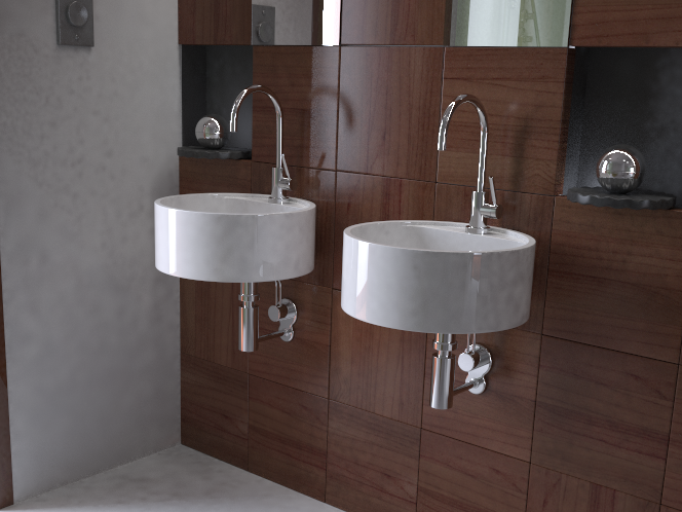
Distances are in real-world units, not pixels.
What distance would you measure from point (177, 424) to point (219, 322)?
420 millimetres

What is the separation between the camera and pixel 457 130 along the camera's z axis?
216 centimetres

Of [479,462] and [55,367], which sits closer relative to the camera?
[479,462]

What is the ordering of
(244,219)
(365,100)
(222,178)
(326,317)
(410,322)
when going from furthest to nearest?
(222,178), (326,317), (365,100), (244,219), (410,322)

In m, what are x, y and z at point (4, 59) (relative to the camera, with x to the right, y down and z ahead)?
(-0.85, -0.49, 2.34)

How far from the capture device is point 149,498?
259cm

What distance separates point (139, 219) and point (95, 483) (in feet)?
2.61

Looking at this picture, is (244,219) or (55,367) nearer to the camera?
(244,219)

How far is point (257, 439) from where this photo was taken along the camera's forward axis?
108 inches

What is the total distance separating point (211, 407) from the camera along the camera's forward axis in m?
2.86

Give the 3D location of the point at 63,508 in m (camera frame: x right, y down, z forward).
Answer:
(-0.77, 0.70, 2.51)

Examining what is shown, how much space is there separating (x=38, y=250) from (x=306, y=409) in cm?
86

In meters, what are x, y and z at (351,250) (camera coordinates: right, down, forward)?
(0.02, -0.01, 1.90)

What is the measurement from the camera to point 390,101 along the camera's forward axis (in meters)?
2.28

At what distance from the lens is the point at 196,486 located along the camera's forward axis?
105 inches

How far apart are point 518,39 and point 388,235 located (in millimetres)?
524

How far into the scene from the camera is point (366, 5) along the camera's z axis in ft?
7.52

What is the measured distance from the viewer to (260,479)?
2738 mm

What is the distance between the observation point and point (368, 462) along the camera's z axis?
247 cm

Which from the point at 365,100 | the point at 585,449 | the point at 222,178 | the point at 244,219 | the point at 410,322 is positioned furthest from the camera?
the point at 222,178

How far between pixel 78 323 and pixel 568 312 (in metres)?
1.39

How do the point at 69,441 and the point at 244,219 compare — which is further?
the point at 69,441

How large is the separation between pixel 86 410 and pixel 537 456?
133 cm
